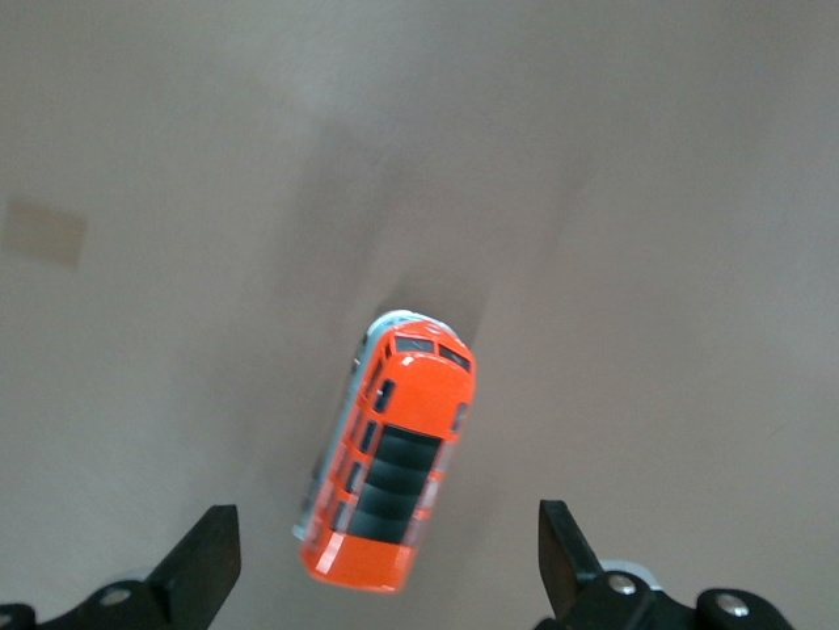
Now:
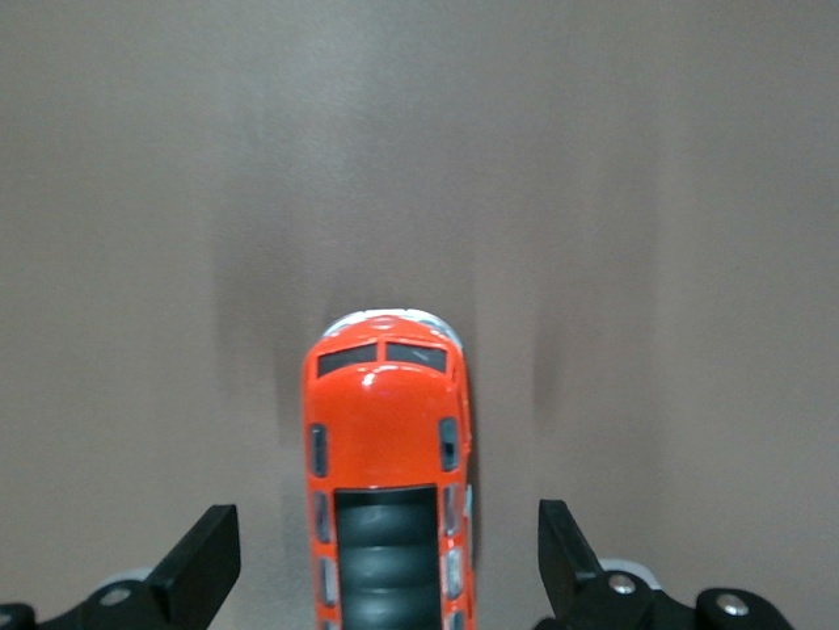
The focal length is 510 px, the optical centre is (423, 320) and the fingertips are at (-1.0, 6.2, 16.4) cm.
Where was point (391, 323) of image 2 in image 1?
[439, 331]
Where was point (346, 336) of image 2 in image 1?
[413, 329]
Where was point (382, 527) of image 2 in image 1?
[403, 453]
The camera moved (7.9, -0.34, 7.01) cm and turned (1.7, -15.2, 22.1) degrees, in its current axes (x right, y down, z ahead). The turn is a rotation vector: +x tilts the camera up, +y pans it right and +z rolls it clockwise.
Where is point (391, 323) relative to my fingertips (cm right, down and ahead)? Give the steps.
In image 1: (439, 331)
Lens distortion: small
With the camera's turn undone = (439, 331) rotated by (-1.7, 15.2, -22.1) degrees = (582, 313)
Shift in x = 582 - 391 = 191 px
Pixels from centre = 582 - 423 = 159 px
Depth = (focal length * move right - pixels from centre * move ahead) / shift = (510 * 7.9 - 159 * 7.01) / 191 = (4029 - 1114.59) / 191 = 2914.41 / 191 = 15.3 cm
Right of the camera = (x - centre x) * depth / focal length = (391 - 423) * 15.3 / 510 = -1.0 cm
Down from the camera = (y - centre y) * depth / focal length = (323 - 320) * 15.3 / 510 = 0.1 cm
Offset = (right, down, depth) - fingertips = (-1.0, 0.1, 15.3) - (-1.0, 6.2, 16.4) = (0.0, -6.1, -1.1) cm
If I closed now, would that point be between the fingertips? no
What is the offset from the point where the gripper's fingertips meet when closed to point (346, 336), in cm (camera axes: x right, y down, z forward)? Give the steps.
In image 1: (413, 329)
Lens distortion: small
With the camera's turn undone = (413, 329) rotated by (-1.7, 15.2, -22.1) degrees = (555, 321)
Shift in x = 555 - 346 = 209 px
Pixels from centre = 555 - 423 = 132 px
Depth = (focal length * move right - pixels from centre * move ahead) / shift = (510 * 7.9 - 132 * 7.01) / 209 = (4029 - 925.32) / 209 = 3103.68 / 209 = 14.9 cm
Right of the camera = (x - centre x) * depth / focal length = (346 - 423) * 14.9 / 510 = -2.2 cm
Down from the camera = (y - centre y) * depth / focal length = (336 - 320) * 14.9 / 510 = 0.5 cm
Offset = (right, down, depth) - fingertips = (-2.2, 0.5, 14.9) - (-1.0, 6.2, 16.4) = (-1.2, -5.7, -1.5) cm
If I closed now, would that point be between the fingertips? no
